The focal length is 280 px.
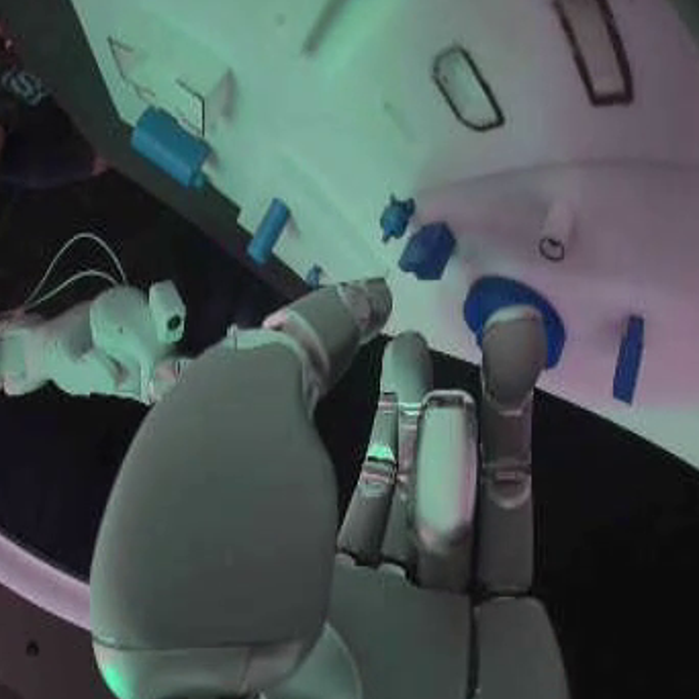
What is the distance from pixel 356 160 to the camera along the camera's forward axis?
12.5 cm

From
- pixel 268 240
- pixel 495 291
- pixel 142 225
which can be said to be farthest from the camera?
pixel 142 225

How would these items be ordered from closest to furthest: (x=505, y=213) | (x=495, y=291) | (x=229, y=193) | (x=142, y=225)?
(x=505, y=213) < (x=495, y=291) < (x=229, y=193) < (x=142, y=225)

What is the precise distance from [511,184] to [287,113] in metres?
0.106

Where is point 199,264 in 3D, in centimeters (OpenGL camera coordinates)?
(-33.2, 16.3, -56.0)

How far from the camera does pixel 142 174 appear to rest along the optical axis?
1.251 ft

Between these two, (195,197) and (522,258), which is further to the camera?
(195,197)

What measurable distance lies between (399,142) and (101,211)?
67.7cm

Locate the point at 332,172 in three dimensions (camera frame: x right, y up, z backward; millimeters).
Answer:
(-8, 79, -145)

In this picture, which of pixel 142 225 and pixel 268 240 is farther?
pixel 142 225

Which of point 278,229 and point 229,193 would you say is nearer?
point 278,229

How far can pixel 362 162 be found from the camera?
0.124m

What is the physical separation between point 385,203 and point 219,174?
0.178 metres

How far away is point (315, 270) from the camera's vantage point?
255mm

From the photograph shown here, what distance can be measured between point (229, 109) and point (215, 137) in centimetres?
4.8

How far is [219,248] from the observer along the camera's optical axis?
1.863ft

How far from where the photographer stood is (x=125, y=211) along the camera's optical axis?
1.479ft

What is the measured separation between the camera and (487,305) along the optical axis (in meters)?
0.139

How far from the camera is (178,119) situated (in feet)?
0.526

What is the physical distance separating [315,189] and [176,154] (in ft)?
0.397

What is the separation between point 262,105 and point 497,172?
0.385ft

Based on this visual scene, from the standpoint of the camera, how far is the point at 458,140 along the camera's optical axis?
82 mm

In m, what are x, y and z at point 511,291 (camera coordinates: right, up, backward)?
(0.081, 0.025, -0.127)
